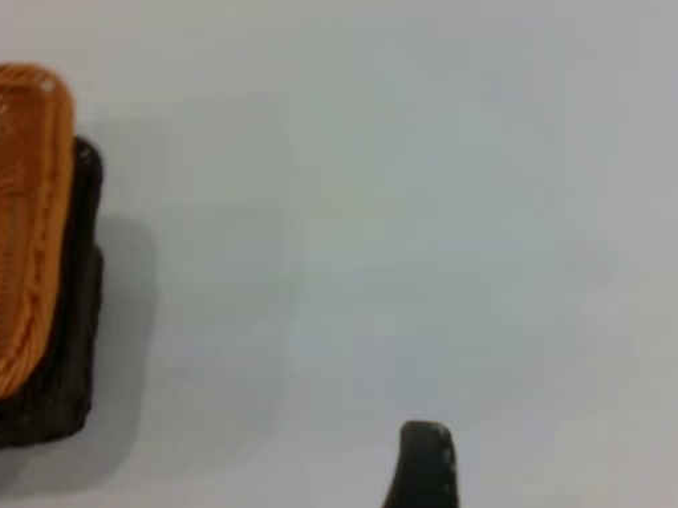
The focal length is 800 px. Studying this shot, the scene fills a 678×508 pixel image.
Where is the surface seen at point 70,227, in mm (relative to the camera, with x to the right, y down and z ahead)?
(-149, -15, 453)

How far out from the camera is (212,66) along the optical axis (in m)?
0.672

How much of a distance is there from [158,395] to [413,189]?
9.03 inches

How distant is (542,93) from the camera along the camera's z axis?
2.061ft

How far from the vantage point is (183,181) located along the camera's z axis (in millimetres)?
606

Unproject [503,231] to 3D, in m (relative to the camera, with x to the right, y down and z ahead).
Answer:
(0.114, -0.016, 0.560)

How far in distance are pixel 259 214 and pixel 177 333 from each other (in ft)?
0.351

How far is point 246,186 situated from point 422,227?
135 mm

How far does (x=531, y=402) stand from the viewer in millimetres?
489

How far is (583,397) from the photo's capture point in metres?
0.488

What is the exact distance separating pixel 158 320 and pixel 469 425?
215 millimetres

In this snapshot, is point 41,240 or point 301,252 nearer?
point 41,240

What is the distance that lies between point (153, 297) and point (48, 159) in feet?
0.489

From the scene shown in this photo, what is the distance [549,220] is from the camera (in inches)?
22.12

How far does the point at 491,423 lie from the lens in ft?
1.587

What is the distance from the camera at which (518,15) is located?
0.679 m

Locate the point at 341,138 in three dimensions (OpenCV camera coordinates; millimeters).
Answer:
(2, -89, 618)

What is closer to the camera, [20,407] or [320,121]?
[20,407]

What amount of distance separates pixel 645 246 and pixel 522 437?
0.539 ft

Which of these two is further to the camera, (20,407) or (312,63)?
(312,63)

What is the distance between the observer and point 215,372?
51.7 cm
